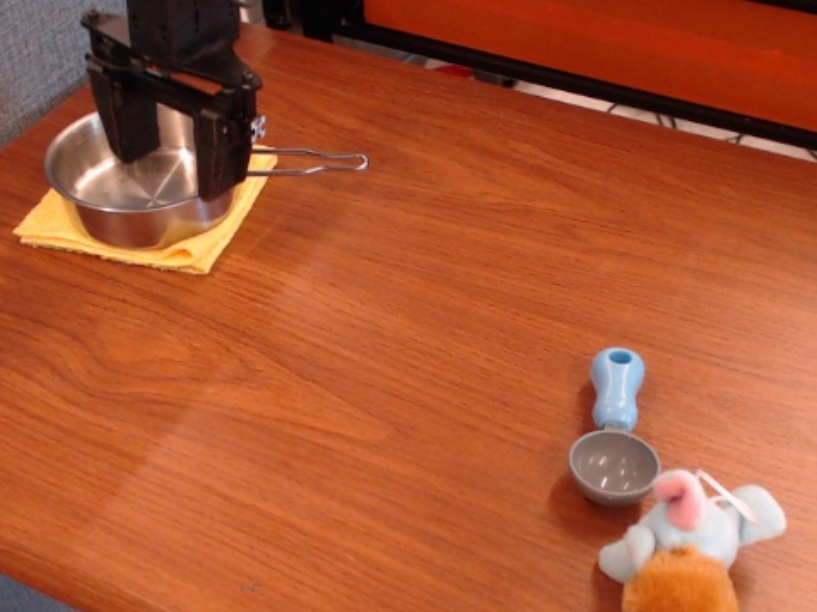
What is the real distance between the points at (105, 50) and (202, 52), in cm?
5.3
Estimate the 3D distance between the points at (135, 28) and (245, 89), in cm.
5.8
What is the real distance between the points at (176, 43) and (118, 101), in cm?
5.7
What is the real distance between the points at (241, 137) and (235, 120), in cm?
0.8
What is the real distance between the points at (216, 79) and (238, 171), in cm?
5.9
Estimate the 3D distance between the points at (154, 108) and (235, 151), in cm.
5.6
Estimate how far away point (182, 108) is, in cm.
48.5
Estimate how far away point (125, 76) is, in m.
0.49
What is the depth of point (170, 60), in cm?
46.2
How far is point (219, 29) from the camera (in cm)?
47.7
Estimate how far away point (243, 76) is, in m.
0.46
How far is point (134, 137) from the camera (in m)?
0.52
